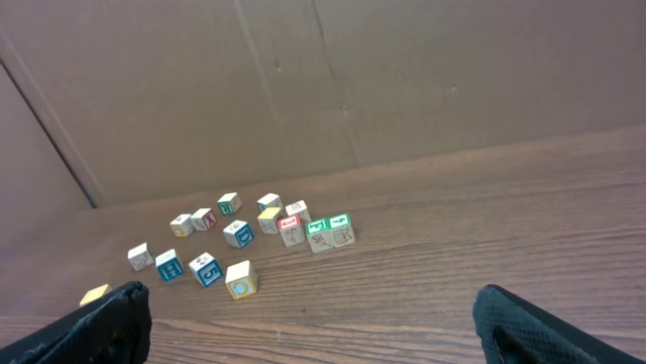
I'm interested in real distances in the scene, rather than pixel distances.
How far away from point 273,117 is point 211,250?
286 millimetres

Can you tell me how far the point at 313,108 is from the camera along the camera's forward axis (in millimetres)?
627

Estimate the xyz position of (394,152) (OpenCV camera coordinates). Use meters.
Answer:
(0.140, -0.053, 0.619)

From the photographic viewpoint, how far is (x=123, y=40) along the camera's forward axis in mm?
686

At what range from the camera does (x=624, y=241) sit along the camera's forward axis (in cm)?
30.7

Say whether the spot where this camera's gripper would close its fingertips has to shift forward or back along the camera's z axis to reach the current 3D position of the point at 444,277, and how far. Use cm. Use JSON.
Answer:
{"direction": "forward", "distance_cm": 24.0}

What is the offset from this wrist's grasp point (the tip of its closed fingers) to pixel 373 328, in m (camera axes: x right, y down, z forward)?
(0.051, 0.104, 0.212)

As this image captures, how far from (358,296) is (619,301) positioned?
21.8cm

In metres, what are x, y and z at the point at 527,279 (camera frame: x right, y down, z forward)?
(0.193, 0.092, 0.302)

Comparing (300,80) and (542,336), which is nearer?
(542,336)

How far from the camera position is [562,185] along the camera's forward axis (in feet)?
1.338

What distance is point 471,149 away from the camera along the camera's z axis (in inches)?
22.45

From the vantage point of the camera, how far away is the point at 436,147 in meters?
0.592

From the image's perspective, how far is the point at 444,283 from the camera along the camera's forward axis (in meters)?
0.328

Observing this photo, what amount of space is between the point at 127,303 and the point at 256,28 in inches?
23.48

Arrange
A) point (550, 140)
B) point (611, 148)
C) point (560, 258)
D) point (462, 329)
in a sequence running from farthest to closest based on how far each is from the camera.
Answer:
point (550, 140) > point (611, 148) > point (560, 258) > point (462, 329)

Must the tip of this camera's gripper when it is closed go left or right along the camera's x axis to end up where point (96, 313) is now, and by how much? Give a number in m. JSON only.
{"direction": "left", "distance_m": 0.049}

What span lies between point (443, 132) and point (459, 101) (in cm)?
5.9

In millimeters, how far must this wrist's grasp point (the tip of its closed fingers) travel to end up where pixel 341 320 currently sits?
255

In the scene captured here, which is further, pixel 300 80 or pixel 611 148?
pixel 300 80

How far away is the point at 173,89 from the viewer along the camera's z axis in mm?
706

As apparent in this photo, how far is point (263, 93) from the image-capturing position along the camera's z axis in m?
0.643

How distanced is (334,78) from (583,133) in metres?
0.409

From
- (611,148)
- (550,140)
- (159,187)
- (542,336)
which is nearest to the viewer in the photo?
(542,336)

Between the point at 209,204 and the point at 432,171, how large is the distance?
465 millimetres

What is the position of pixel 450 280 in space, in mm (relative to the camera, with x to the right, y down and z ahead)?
(132, 101, 330)

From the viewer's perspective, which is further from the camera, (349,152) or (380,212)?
(349,152)
